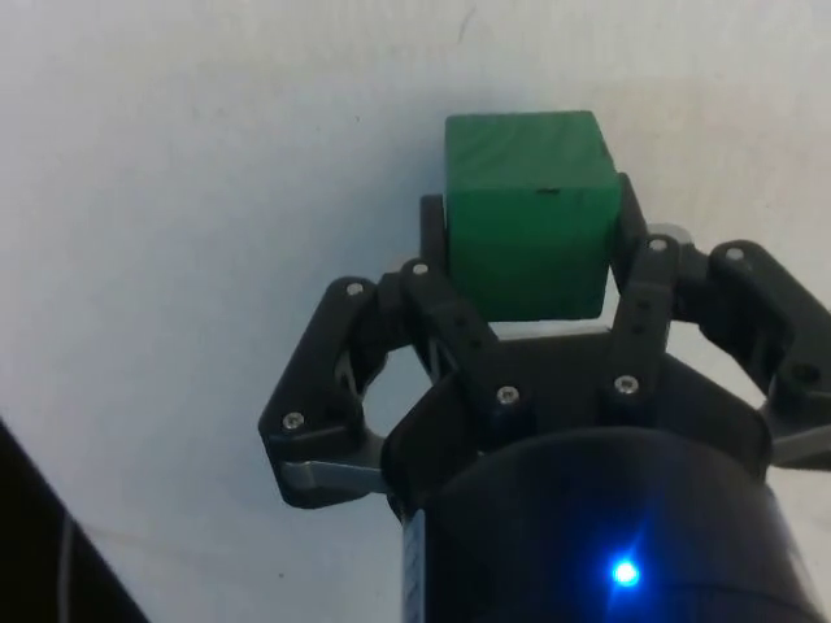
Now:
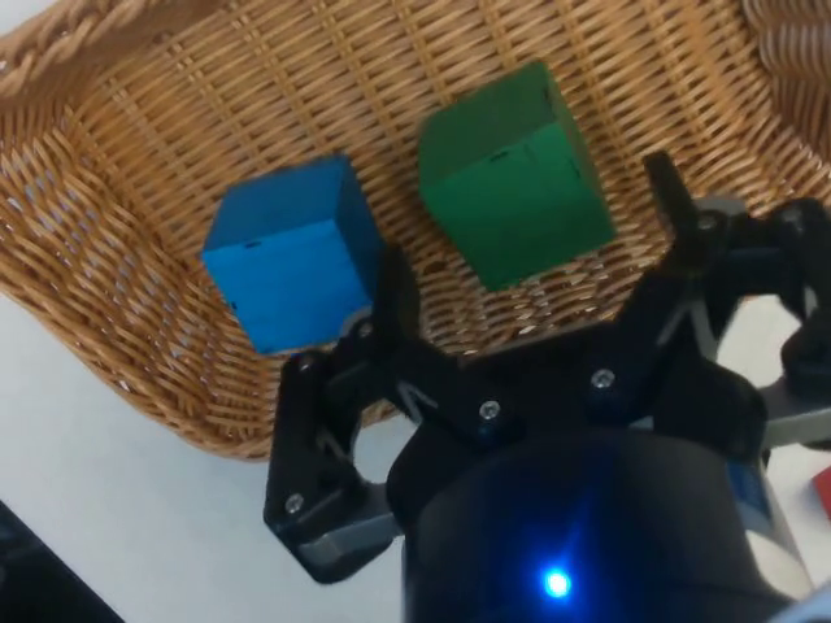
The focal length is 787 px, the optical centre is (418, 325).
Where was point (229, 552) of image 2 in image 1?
out of view
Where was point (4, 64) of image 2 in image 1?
out of view
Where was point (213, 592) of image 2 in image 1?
out of view
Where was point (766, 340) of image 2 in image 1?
out of view
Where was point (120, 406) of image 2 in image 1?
out of view
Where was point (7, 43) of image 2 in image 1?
out of view
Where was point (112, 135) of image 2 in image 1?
out of view
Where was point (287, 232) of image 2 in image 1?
out of view
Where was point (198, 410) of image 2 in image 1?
out of view
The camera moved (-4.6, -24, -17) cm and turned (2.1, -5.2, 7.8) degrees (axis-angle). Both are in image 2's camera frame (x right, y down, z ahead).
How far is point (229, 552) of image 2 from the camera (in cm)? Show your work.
In image 1: out of view, so can't triangulate
Depth by eye ≈ 49.3 cm
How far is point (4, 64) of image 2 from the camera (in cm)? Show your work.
In image 1: out of view, so can't triangulate
Depth by eye ≈ 23.1 cm
